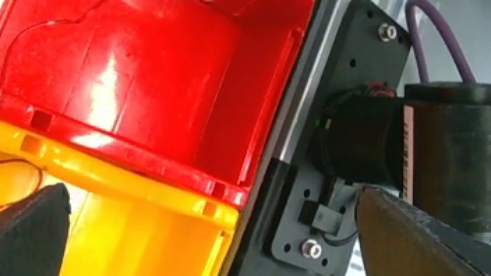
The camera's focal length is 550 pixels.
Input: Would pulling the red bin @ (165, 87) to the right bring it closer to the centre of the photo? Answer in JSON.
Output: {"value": "yes"}
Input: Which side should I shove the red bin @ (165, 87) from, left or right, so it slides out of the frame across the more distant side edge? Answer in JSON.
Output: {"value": "left"}
